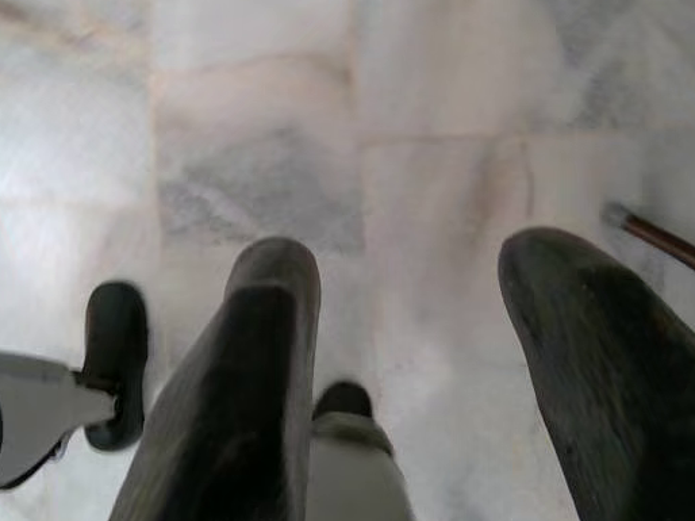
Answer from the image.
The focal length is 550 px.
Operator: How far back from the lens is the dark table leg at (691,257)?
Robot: Roughly 26 inches
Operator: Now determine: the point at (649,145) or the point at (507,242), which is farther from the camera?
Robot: The point at (649,145)
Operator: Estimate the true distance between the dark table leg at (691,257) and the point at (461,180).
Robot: Roughly 11 inches
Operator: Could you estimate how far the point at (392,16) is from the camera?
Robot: Roughly 27 inches
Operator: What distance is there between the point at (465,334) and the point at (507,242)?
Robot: Roughly 23 inches
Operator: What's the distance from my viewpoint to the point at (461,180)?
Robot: Roughly 27 inches
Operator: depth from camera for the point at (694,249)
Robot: Roughly 26 inches
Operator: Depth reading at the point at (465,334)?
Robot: Roughly 26 inches
